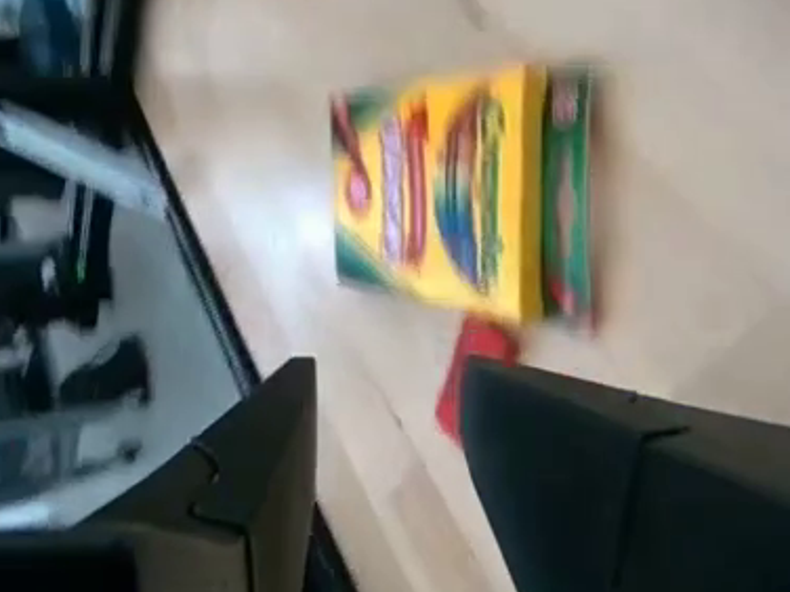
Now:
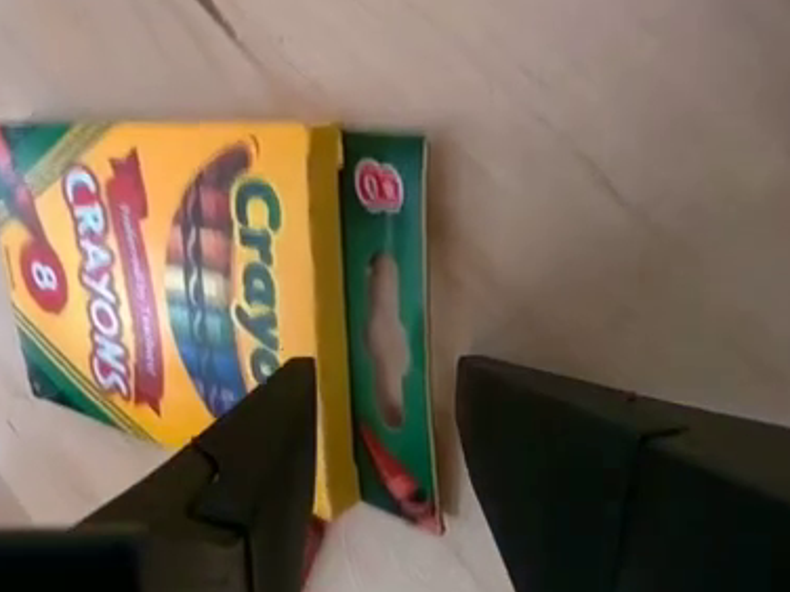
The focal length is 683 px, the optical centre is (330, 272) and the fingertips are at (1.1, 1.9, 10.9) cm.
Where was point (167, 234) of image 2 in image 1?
[438, 147]
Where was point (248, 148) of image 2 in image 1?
[489, 86]
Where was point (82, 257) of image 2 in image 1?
[384, 173]
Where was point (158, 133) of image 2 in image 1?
[440, 82]
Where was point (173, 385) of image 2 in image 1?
[431, 242]
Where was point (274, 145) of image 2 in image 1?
[503, 76]
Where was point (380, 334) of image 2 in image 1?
[561, 200]
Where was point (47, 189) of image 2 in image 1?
[368, 131]
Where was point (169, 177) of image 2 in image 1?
[442, 112]
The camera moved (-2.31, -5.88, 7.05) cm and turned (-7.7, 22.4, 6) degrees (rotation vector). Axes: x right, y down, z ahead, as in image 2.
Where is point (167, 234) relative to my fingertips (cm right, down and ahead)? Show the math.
Same point in image 1: (438, 147)
Lens distortion: small
Corrected for the turn = (438, 147) rotated by (7.7, -22.4, -6) degrees = (146, 48)
Parallax in y = 48 − 234 = -186 px
Pixels from centre = 48 − 272 = -224 px
Depth = (focal length × move down − pixels from centre × move ahead) ÷ parallax = (683 × (-5.88) − (-224) × 7.05) ÷ (-186) = (-4016.04 − (-1579.2)) ÷ (-186) = -2436.84 ÷ (-186) = 13.1 cm
Right of the camera = (x − centre x) × depth ÷ focal length = (167 − 330) × 13.1 ÷ 683 = -3.1 cm
Down from the camera = (y − centre y) × depth ÷ focal length = (234 − 272) × 13.1 ÷ 683 = -0.7 cm
From the fingertips = (right, down, depth) − fingertips = (-3.1, -0.7, 13.1) − (1.1, 1.9, 10.9) = (-4.2, -2.6, 2.2) cm
Between the fingers? no
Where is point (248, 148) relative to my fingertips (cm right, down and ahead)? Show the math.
Same point in image 1: (489, 86)
Lens distortion: small
Corrected for the turn = (489, 86) rotated by (7.7, -22.4, -6) degrees = (193, -18)
Parallax in y = -18 − 148 = -166 px
Pixels from centre = -18 − 272 = -290 px
Depth = (focal length × move down − pixels from centre × move ahead) ÷ parallax = (683 × (-5.88) − (-290) × 7.05) ÷ (-166) = (-4016.04 − (-2044.5)) ÷ (-166) = -1971.54 ÷ (-166) = 11.9 cm
Right of the camera = (x − centre x) × depth ÷ focal length = (248 − 330) × 11.9 ÷ 683 = -1.4 cm
Down from the camera = (y − centre y) × depth ÷ focal length = (148 − 272) × 11.9 ÷ 683 = -2.2 cm
From the fingertips = (right, down, depth) − fingertips = (-1.4, -2.2, 11.9) − (1.1, 1.9, 10.9) = (-2.5, -4.1, 1.0) cm
Between the fingers? no
